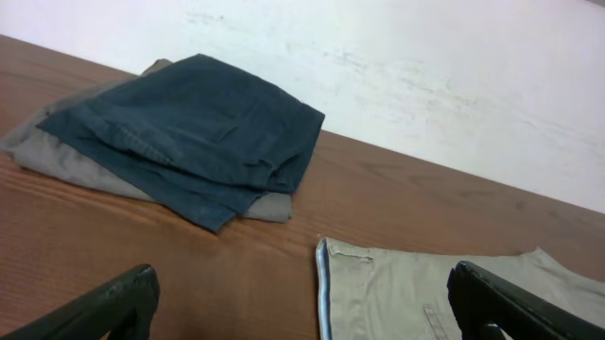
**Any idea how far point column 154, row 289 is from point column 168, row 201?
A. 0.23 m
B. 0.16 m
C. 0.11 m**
A. 0.23 m

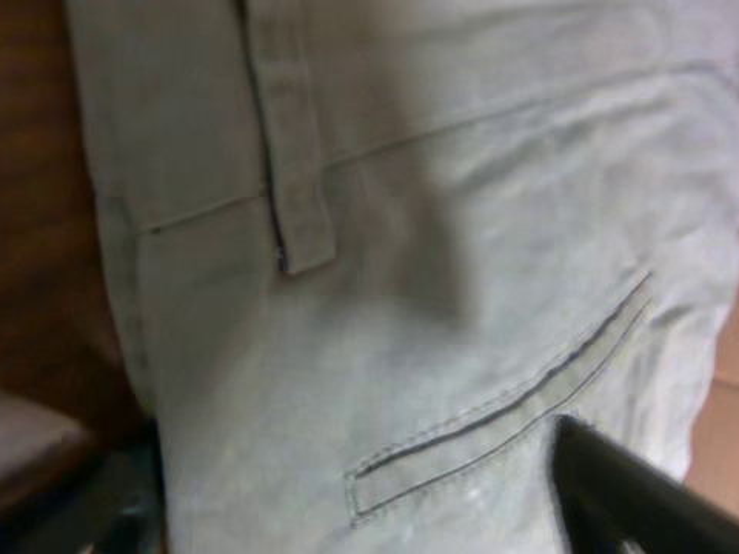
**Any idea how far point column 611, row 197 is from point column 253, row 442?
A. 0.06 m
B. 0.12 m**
B. 0.12 m

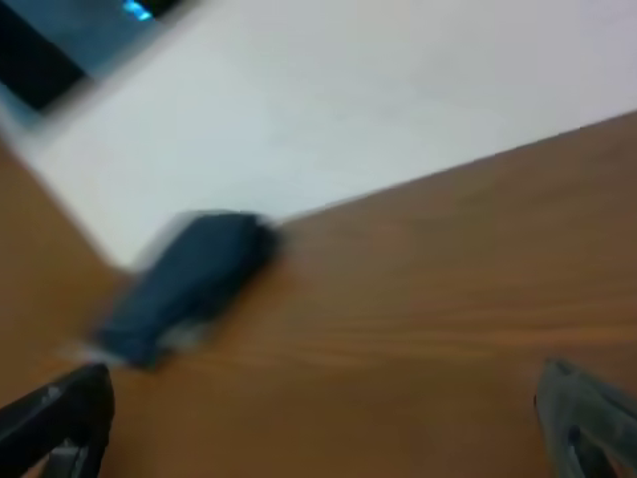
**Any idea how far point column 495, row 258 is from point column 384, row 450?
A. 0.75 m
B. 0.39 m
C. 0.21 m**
C. 0.21 m

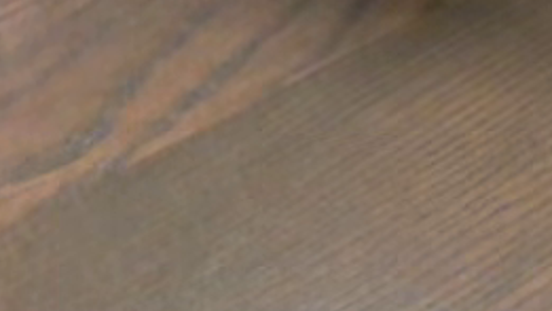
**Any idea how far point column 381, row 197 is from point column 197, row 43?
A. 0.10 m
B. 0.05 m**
A. 0.10 m

